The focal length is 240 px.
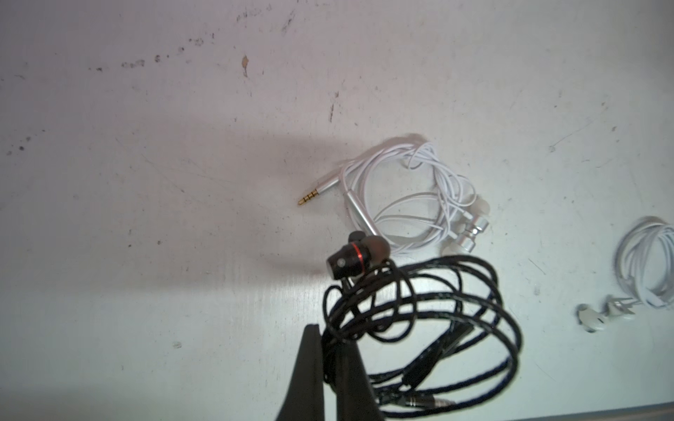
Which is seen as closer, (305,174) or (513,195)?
(305,174)

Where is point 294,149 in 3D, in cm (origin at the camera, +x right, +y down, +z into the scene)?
(-2.7, -3.3, 14.6)

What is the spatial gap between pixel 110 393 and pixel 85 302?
0.180 ft

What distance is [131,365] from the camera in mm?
143

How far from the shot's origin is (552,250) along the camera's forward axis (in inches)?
7.04

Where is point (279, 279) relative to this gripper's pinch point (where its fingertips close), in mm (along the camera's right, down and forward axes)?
(-38, -7, 56)

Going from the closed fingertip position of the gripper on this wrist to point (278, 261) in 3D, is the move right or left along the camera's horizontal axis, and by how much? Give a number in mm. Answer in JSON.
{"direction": "left", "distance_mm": 38}

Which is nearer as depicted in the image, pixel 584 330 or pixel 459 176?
pixel 459 176

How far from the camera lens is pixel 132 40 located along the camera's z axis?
0.13 m

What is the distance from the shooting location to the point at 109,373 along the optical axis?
142mm

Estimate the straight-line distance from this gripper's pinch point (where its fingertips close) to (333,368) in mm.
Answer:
15

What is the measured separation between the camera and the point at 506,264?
0.572 feet

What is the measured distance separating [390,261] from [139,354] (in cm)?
16.3

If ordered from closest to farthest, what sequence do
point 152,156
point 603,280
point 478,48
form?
point 152,156 → point 478,48 → point 603,280

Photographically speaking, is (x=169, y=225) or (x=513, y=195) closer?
(x=169, y=225)

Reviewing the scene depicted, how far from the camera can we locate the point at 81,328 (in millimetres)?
137

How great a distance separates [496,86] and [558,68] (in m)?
0.05

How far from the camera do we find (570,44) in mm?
166

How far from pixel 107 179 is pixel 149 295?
6.7 cm

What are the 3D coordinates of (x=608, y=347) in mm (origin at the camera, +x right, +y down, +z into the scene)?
(223, 109, 194)

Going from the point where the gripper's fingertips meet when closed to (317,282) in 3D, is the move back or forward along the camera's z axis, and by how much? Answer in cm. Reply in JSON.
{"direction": "forward", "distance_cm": 6.0}

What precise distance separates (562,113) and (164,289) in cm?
29.0

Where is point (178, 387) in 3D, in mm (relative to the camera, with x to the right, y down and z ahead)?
(-101, 107, 148)

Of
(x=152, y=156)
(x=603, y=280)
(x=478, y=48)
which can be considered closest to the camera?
(x=152, y=156)

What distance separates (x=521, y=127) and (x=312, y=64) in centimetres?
15.0

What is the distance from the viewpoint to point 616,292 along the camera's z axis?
0.19m

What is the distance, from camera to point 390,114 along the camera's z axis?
15.2 cm
